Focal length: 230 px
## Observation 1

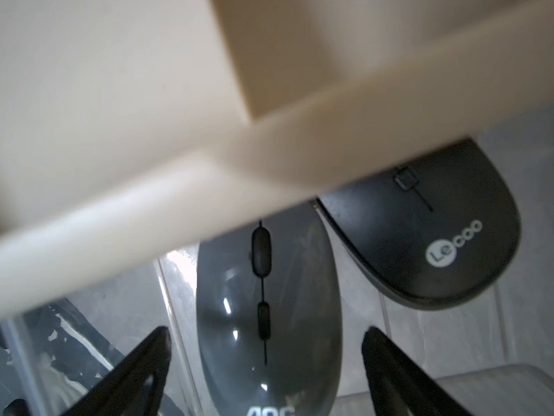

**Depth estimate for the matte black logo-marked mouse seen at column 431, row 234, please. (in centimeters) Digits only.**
8.4

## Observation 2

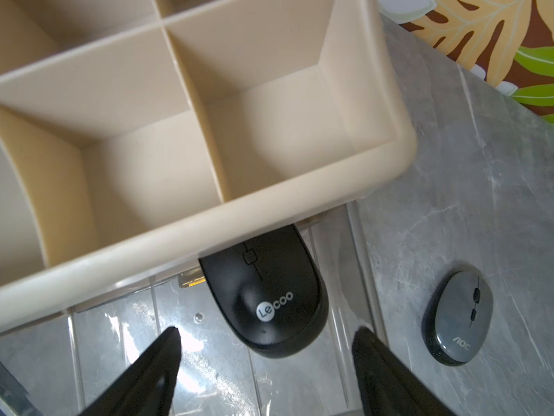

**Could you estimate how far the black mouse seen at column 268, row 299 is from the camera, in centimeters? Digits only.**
12.0

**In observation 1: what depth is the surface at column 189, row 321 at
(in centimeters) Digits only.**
29.0

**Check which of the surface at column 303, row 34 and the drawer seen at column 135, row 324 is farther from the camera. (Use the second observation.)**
drawer seen at column 135, row 324

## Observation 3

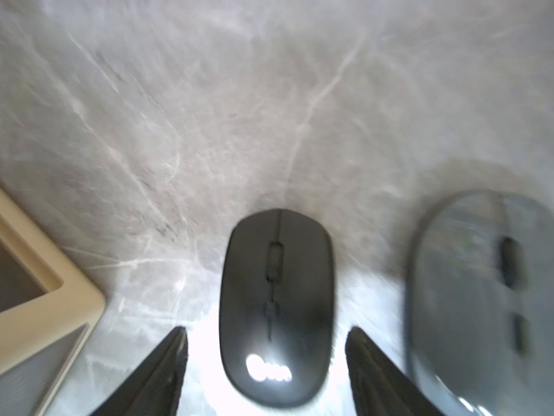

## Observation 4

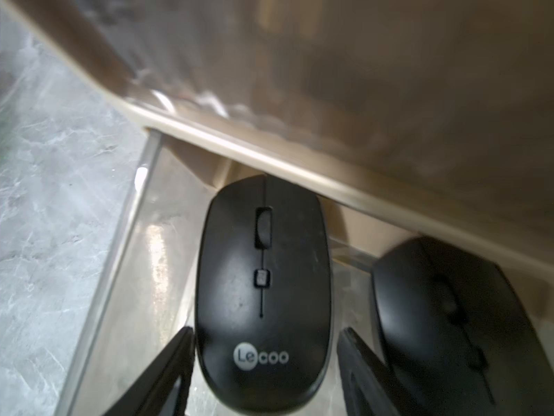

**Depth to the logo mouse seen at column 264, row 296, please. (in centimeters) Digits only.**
9.2

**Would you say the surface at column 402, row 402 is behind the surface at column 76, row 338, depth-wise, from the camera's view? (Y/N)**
N

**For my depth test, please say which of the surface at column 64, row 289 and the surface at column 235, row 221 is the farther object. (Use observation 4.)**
surface at column 64, row 289

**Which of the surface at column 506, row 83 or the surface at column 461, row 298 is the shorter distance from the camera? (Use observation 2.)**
surface at column 461, row 298

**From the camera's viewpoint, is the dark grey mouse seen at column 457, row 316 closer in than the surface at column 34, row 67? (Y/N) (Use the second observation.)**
N

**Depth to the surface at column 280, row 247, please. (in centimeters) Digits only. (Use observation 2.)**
12.6

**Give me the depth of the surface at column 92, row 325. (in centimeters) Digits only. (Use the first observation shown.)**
29.6

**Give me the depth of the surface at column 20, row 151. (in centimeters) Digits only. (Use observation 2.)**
6.5

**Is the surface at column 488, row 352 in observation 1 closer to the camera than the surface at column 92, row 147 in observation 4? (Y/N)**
N

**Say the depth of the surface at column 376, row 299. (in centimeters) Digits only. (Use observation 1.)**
27.9

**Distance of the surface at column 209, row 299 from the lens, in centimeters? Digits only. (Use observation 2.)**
30.4

